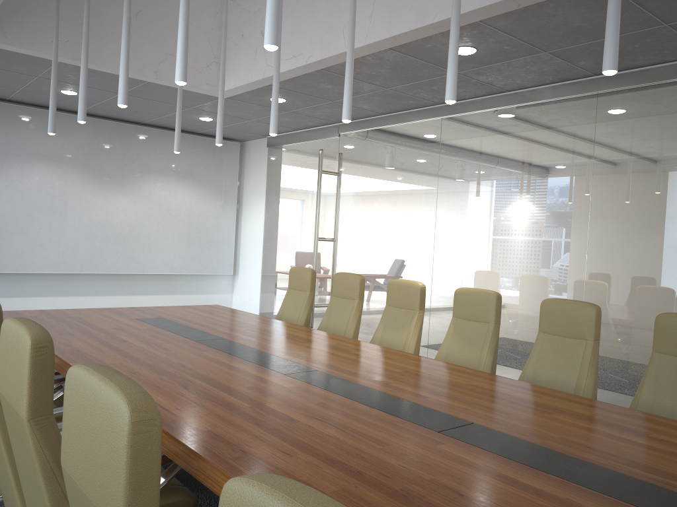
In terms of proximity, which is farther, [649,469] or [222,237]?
[222,237]

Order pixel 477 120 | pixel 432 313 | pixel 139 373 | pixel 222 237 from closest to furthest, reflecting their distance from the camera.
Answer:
pixel 139 373
pixel 477 120
pixel 432 313
pixel 222 237

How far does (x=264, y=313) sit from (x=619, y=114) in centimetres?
665

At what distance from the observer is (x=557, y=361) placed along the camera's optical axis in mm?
4104

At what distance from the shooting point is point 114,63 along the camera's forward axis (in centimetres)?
652

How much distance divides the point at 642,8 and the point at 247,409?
12.6 feet

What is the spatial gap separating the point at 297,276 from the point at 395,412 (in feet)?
12.4

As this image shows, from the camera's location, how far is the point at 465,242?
7.01m

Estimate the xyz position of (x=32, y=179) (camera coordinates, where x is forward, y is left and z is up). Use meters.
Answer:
(8.76, 4.57, 1.11)

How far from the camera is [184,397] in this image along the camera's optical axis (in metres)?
2.96

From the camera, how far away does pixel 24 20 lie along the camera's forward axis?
5937 millimetres

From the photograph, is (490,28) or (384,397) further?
(490,28)

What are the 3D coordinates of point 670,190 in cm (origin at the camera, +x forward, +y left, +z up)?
(528, -298, 57)

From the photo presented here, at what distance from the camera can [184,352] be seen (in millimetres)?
4061

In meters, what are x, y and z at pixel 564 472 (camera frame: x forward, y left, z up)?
(2.24, -0.86, -0.84)

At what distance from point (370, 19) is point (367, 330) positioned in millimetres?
4418

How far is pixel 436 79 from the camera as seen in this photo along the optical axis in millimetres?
6241

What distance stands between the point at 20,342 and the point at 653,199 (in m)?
5.33

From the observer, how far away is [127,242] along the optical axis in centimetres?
973

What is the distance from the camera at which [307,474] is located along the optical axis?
81.9 inches

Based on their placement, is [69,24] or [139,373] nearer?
[139,373]

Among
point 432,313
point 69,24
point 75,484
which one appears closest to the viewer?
point 75,484

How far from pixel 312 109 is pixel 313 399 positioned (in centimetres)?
570
